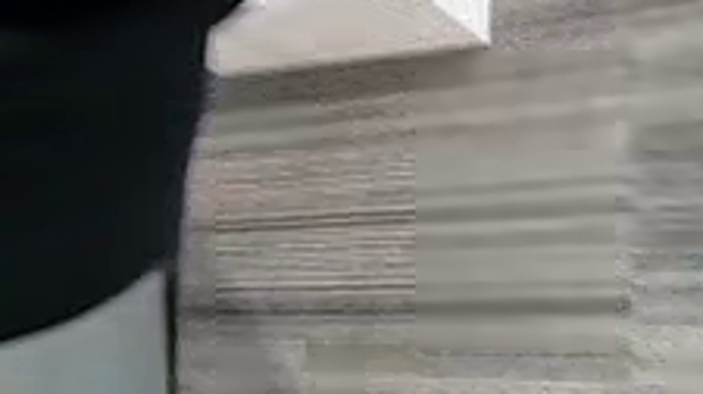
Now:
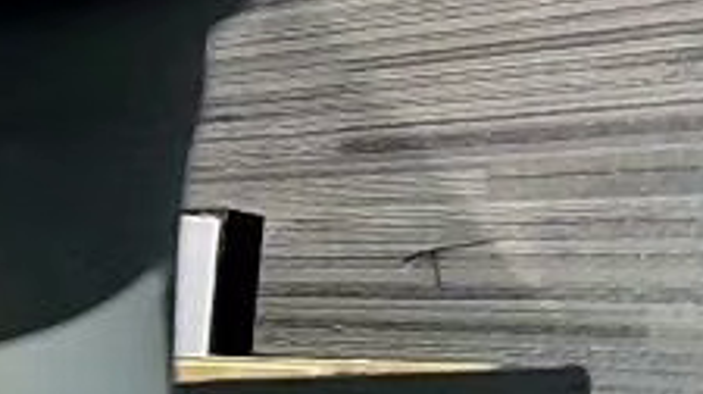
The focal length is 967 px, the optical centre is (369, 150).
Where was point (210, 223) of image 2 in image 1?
hidden
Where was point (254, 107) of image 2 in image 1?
hidden
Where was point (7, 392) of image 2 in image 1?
on the gripper
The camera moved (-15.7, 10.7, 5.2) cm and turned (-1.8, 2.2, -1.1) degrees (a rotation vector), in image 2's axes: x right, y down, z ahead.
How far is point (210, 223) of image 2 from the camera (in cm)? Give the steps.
Same point in image 1: hidden, so can't triangulate
Estimated depth ≈ 72.4 cm
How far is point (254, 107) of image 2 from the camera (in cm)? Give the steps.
Same point in image 1: hidden, so can't triangulate
Estimated depth ≈ 77.1 cm
